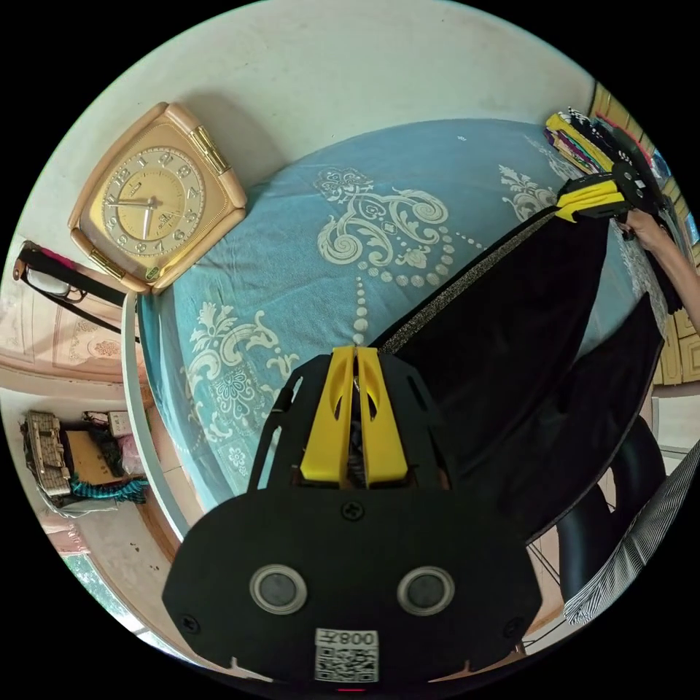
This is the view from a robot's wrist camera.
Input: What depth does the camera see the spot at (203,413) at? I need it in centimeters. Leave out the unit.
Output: 35.1
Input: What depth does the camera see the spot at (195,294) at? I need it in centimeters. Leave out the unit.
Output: 39.8
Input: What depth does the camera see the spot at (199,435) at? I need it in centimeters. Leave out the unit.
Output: 34.6
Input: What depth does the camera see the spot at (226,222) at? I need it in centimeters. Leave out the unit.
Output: 37.8
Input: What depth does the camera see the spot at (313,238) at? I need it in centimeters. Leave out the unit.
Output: 35.6
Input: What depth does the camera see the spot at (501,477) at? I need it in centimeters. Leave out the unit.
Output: 23.5
